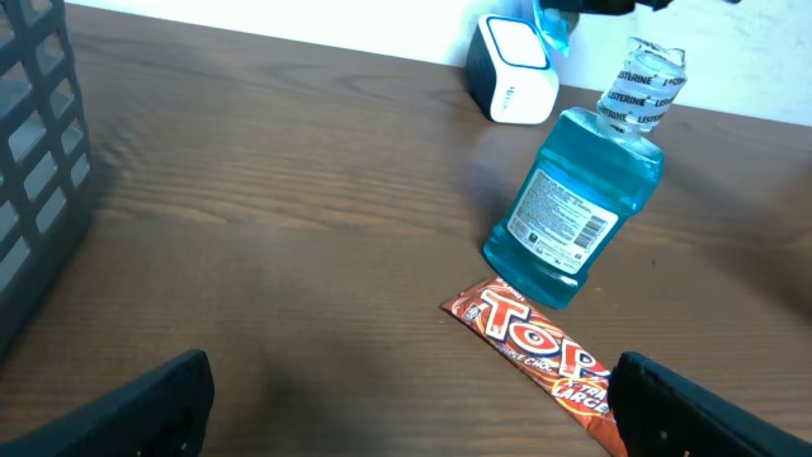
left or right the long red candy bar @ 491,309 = right
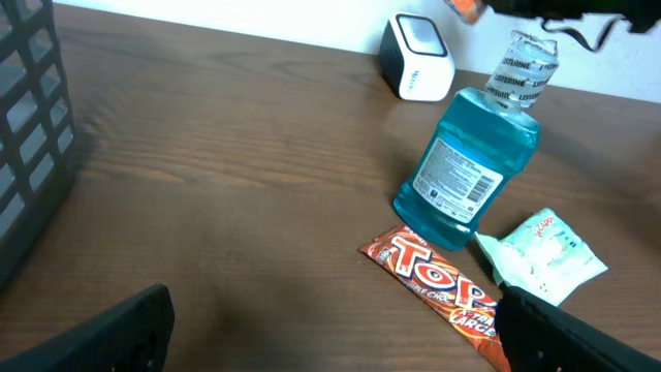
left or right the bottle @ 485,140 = right
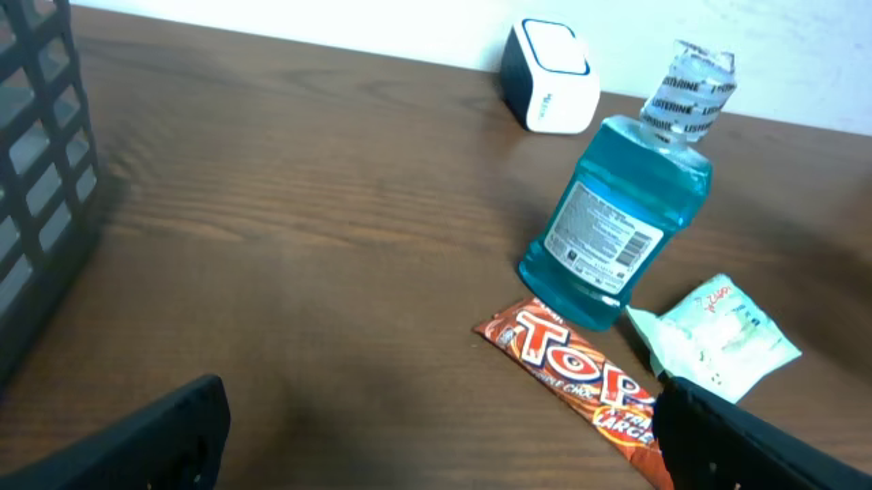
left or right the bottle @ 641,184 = right
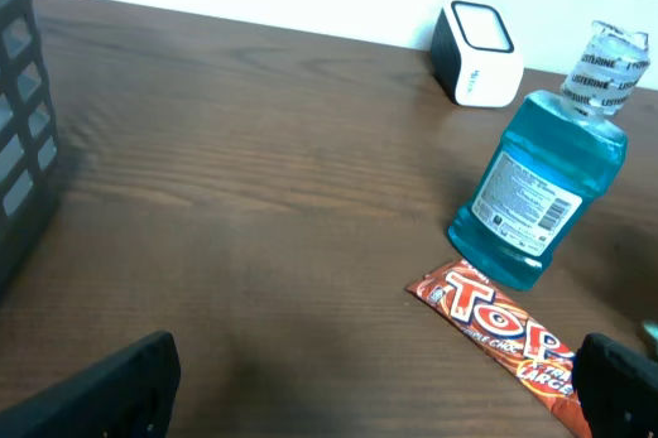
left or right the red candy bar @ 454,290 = right
